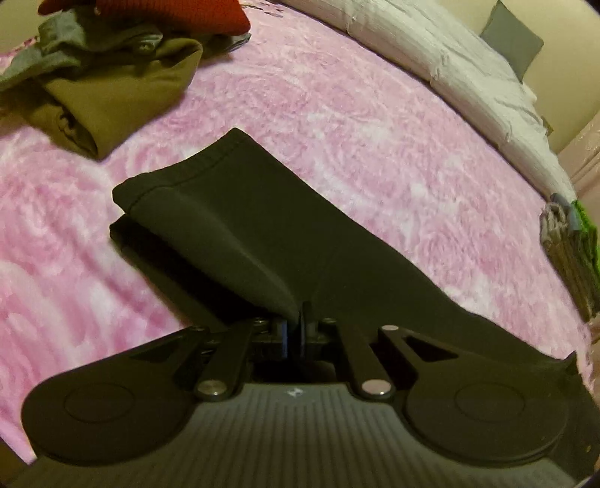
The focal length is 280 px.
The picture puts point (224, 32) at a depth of 27.3 cm.
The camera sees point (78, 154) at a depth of 17.1 cm.
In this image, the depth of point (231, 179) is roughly 20.3 cm.
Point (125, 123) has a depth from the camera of 19.4 cm.
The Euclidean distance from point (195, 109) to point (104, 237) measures 16.8 cm.
